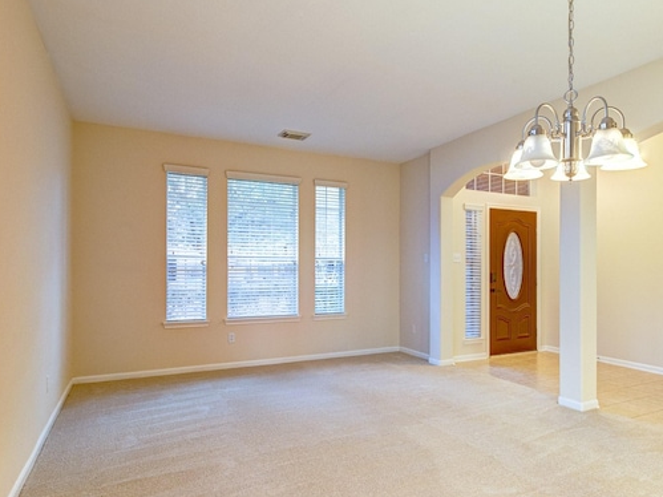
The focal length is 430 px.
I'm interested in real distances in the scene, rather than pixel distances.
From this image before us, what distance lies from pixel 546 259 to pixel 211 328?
5.02 metres

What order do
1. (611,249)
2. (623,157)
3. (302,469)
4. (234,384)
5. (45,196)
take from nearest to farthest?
(623,157), (302,469), (45,196), (234,384), (611,249)

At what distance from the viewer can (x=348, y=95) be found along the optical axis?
4057mm

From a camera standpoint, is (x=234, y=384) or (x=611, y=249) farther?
(x=611, y=249)

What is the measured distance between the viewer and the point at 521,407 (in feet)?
12.7

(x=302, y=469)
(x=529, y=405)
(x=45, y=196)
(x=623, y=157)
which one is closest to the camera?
(x=623, y=157)

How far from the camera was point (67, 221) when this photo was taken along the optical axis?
437cm

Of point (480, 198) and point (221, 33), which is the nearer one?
point (221, 33)

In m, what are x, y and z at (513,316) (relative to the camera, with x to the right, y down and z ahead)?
(2.70, 1.02, 6.33)

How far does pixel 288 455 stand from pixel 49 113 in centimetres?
323

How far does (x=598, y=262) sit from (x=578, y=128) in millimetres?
4633

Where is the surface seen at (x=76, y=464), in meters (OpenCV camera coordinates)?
(-1.66, 1.41, 2.75)

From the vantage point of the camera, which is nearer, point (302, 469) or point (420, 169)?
point (302, 469)

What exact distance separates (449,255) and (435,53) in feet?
9.69

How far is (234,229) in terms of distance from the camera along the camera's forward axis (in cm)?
551

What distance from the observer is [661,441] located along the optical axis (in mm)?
3080

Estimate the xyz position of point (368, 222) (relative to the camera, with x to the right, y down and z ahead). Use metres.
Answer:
(0.56, -0.38, 6.42)

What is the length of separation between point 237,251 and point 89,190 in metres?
1.77

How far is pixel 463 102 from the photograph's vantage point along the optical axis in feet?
13.9

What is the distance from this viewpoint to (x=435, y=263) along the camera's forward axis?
571 centimetres

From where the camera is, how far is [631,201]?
5.52 m

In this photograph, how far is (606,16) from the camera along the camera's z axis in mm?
2806

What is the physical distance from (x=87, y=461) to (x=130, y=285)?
250 centimetres
